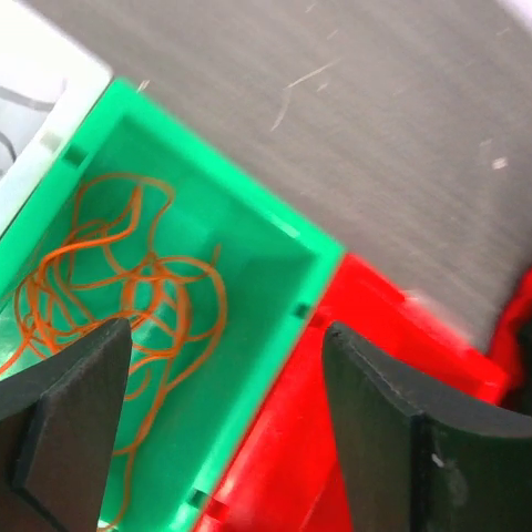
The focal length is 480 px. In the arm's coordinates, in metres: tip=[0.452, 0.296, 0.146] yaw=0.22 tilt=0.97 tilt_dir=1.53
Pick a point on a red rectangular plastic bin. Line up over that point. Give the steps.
Red rectangular plastic bin: pixel (278, 493)
Spot straight below the gripper: (151, 315)
Gap right in the picture ≈ 0.080 m
Gap up in the picture ≈ -0.111 m
Picture right, in the arm's axes = (cos(yaw), sin(yaw)) = (cos(0.22), sin(0.22)) = (0.976, 0.218)
Picture up, in the arm's axes = (-sin(yaw), cos(yaw)) = (-0.218, 0.976)
Move = gap right · picture right + gap up · picture up = 0.080 · (0.976, 0.218) + (-0.111) · (-0.218, 0.976) = (0.102, -0.091) m
Goal = tip + move = (0.452, 0.296) + (0.102, -0.091) = (0.554, 0.205) m
Distance to move = √(0.102² + (-0.091)²) = 0.137 m
Lined up already (within 0.02 m)? 0.137 ≥ 0.02, so no
